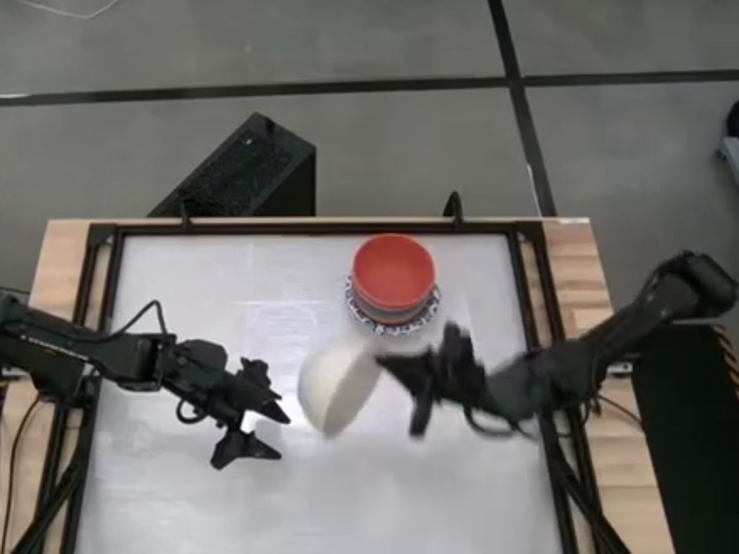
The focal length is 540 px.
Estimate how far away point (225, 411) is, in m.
0.787
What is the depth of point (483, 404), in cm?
70.0
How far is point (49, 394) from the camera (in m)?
0.909
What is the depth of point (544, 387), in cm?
62.2
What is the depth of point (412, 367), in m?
0.755
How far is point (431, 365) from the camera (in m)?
0.746
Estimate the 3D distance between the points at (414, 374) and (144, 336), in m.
0.384
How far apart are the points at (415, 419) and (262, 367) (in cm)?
24.1
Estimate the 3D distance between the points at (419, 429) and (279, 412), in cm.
26.1
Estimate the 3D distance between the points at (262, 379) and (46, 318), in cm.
29.9
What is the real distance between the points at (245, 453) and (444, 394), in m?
0.303
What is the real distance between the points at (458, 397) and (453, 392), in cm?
1.4
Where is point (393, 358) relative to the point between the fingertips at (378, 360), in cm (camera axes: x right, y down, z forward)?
2.0, -0.3, -0.9
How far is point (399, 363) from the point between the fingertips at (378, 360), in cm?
2.9
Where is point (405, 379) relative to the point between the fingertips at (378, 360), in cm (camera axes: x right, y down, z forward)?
3.5, 2.4, -1.9
